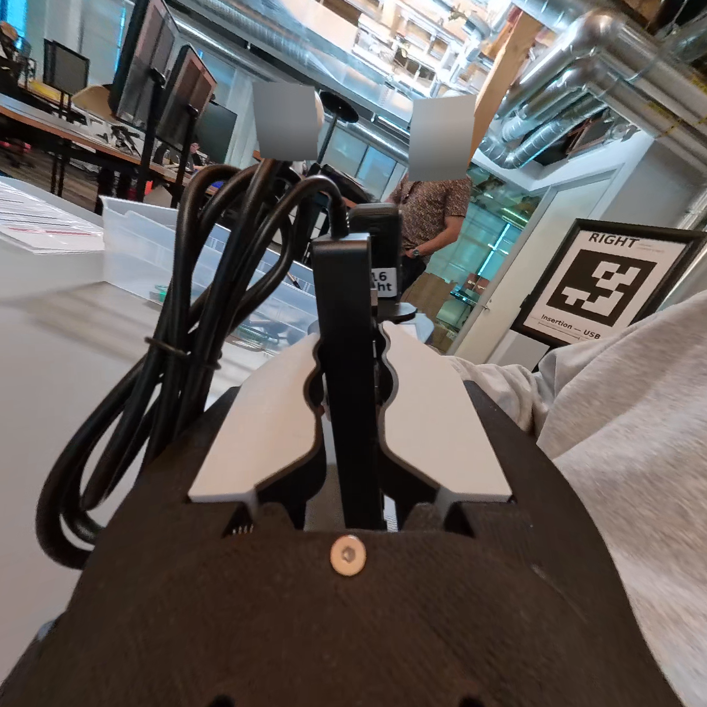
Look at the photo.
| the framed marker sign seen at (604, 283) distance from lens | 69 centimetres |
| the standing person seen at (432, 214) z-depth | 198 centimetres |
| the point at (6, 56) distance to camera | 239 centimetres |
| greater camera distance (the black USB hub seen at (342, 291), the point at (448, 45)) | the point at (448, 45) |
